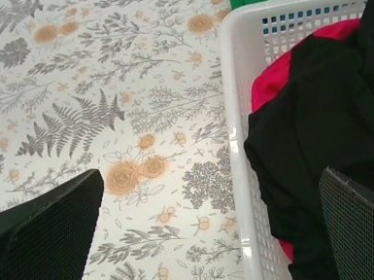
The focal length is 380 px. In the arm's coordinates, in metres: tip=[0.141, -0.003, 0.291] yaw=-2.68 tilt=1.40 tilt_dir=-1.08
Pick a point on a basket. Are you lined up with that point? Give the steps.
Basket: at (236, 144)
Spot straight below the gripper: (249, 265)
Gap right in the picture ≈ -0.008 m
Gap up in the picture ≈ 0.109 m
Picture right, in the arm's axes = (cos(yaw), sin(yaw)) = (cos(-2.68), sin(-2.68)) = (-0.895, -0.445)
Picture up, in the arm's axes = (-sin(yaw), cos(yaw)) = (0.445, -0.895)
Move = gap right × picture right + gap up × picture up = -0.008 × (-0.895, -0.445) + 0.109 × (0.445, -0.895) = (0.056, -0.094) m
Goal = tip + move = (0.141, -0.003) + (0.056, -0.094) = (0.197, -0.097) m
Length of the move = √(0.056² + (-0.094)²) = 0.109 m
Lined up (within 0.02 m)? 0.109 ≥ 0.02, so no
